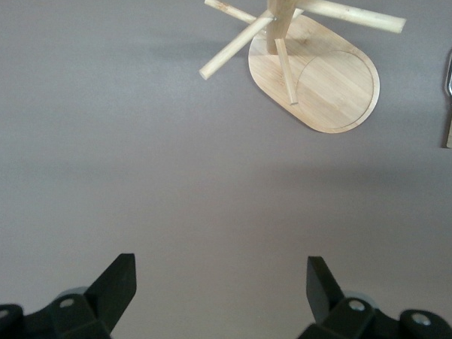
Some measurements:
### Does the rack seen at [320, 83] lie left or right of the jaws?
right

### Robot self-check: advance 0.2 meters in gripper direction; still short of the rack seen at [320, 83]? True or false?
true

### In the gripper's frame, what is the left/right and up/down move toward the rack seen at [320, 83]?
right by 0.137 meters, up by 0.159 meters

